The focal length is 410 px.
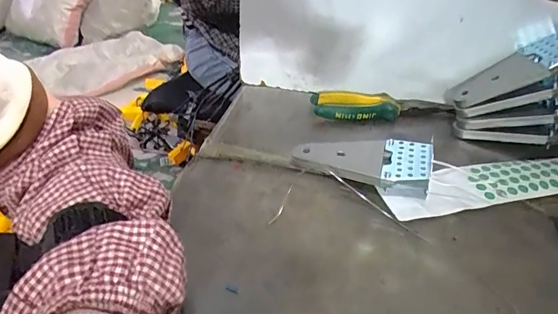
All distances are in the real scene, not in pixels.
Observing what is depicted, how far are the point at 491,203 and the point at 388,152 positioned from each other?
107 mm

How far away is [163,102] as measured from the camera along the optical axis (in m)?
1.234

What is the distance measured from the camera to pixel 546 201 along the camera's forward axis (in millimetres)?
399

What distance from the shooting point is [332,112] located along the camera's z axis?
50.9 cm

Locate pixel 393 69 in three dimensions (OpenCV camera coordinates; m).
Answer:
(0.186, -0.142, 0.670)

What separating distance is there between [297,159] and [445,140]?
0.201 metres

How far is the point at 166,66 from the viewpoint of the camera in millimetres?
2534

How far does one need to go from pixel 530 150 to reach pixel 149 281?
44.6 cm

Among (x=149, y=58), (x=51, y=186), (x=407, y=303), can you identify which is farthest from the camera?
(x=149, y=58)

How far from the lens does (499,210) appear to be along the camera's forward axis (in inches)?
15.32

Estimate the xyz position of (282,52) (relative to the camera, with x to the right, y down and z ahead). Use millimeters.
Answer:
(6, -153, 600)

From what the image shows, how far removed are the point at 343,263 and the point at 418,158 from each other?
137mm

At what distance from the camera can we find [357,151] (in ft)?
1.366

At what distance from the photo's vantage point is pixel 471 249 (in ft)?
1.135

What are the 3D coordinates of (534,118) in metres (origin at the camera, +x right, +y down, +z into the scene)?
(0.284, -0.043, 0.458)

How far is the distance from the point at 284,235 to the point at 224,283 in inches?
2.67

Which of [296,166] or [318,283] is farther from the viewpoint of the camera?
[296,166]

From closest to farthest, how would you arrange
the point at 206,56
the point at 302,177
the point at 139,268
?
the point at 139,268, the point at 302,177, the point at 206,56

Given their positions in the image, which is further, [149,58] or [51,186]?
[149,58]

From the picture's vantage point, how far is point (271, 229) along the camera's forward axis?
1.143 feet

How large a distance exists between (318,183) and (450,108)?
0.760 feet

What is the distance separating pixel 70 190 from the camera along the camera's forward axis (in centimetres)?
25.6
